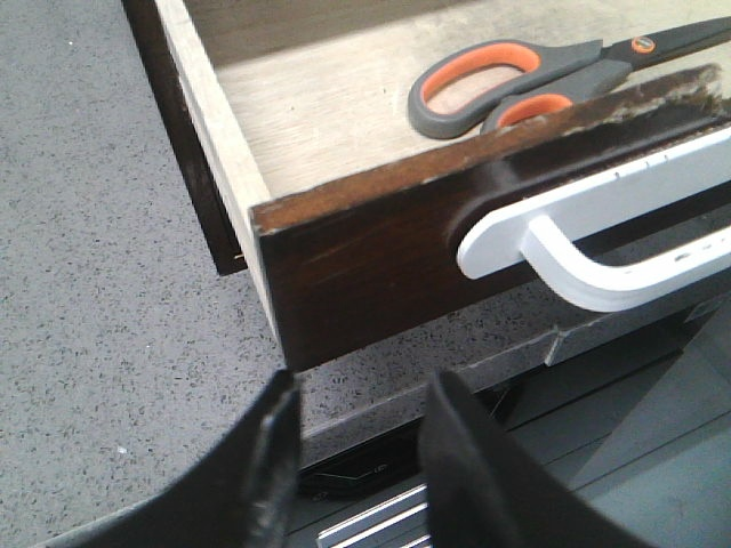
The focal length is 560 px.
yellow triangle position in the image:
Not found
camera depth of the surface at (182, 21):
0.186 meters
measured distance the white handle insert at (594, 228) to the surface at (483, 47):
0.139 meters
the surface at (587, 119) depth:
0.153 meters
